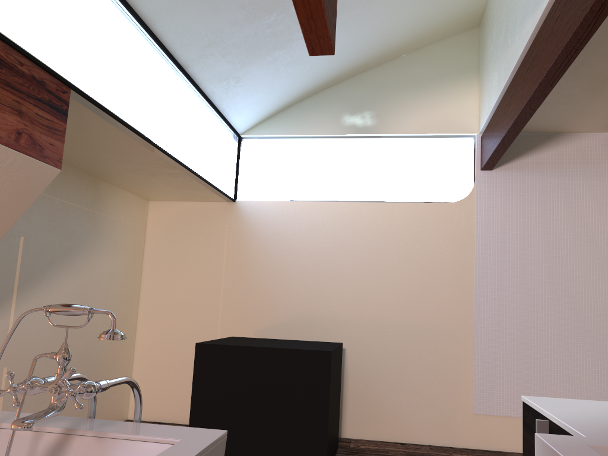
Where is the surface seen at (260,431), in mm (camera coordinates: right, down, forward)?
(-265, 1127, 3241)

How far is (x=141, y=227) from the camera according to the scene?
4.61m

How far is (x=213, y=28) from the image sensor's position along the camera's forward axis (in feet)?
10.6

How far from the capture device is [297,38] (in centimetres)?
374

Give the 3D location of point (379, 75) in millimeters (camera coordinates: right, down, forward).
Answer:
(664, -1525, 4611)

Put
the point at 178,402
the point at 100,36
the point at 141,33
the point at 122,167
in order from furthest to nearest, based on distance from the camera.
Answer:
the point at 178,402, the point at 122,167, the point at 141,33, the point at 100,36

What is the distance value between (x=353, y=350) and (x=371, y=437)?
71 centimetres

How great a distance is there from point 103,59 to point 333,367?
221 centimetres

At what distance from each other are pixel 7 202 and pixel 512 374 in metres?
3.62

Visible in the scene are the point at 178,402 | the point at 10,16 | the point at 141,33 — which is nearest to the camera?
the point at 10,16

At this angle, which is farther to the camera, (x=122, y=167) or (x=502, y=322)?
(x=502, y=322)

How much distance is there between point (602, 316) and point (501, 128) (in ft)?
5.58

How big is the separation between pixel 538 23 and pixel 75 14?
7.42 ft

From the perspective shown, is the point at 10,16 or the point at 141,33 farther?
the point at 141,33

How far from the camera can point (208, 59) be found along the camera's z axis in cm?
348

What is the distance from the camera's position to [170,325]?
4.55 m

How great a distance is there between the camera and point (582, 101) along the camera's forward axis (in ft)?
12.0

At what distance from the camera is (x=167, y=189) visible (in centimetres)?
422

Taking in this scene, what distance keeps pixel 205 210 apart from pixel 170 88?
1470 millimetres

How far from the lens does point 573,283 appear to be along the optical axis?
408cm

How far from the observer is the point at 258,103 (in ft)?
14.3

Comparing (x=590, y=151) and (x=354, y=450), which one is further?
(x=590, y=151)

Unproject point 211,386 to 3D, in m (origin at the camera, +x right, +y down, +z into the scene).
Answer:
(-0.58, 0.87, 3.31)
